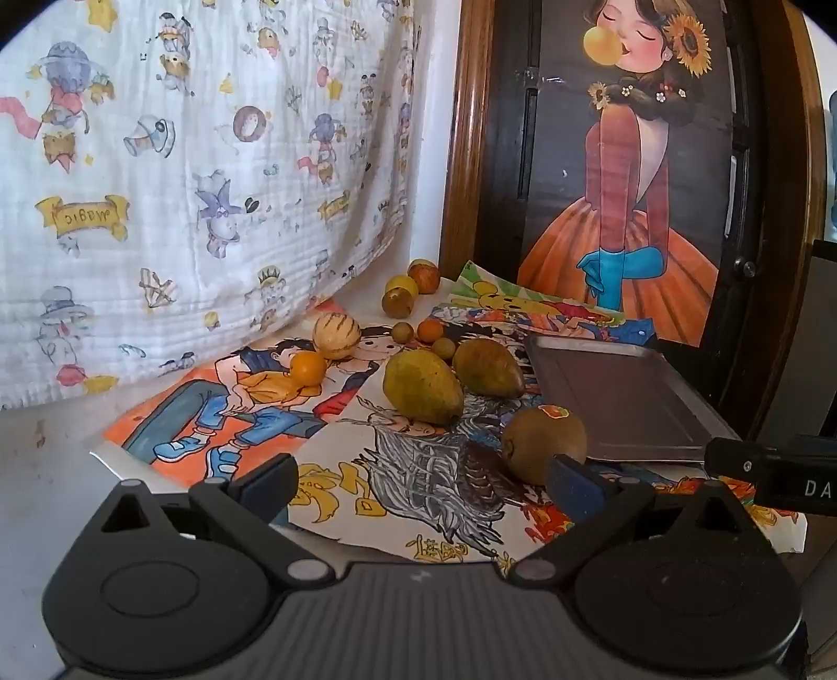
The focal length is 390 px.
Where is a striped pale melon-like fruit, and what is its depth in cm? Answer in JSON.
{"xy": [335, 336], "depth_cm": 39.2}
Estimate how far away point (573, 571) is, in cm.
5.8
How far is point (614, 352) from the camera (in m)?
0.512
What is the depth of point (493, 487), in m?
0.228
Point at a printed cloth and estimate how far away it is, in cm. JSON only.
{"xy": [204, 166], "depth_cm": 24.1}
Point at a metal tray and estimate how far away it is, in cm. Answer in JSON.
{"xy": [634, 405], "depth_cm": 37.3}
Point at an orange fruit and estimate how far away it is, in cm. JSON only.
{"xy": [309, 366], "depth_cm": 34.1}
